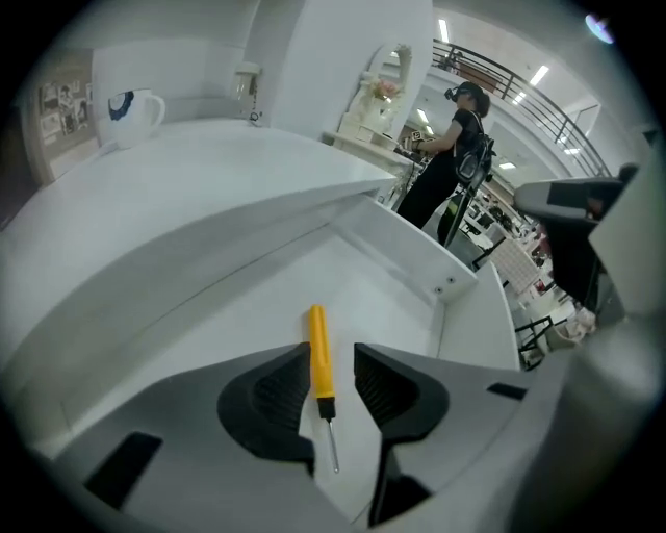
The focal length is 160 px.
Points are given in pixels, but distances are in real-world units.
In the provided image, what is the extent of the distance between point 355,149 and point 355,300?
2.917 ft

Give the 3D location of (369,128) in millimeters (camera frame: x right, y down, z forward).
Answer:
(240, -864, 782)

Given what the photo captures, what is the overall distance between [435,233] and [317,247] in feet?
9.900

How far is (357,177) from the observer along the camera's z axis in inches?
6.40

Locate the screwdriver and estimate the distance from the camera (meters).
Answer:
[321,355], 0.139 meters

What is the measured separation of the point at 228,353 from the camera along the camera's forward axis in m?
0.121

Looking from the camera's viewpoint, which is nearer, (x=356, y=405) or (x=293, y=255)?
(x=356, y=405)

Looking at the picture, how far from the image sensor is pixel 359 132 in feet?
2.540

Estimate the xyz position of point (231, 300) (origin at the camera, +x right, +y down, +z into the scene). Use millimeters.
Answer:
(-110, 37, 153)

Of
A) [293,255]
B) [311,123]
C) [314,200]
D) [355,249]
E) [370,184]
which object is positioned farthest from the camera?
[311,123]

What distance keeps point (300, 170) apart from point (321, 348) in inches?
6.68

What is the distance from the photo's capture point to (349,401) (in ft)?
0.419

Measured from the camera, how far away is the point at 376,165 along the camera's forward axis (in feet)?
2.401

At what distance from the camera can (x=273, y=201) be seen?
0.089 m

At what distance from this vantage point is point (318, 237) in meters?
0.271

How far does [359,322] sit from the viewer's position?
19.0 cm

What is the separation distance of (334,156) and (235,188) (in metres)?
0.194

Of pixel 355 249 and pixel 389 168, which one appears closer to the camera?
pixel 355 249
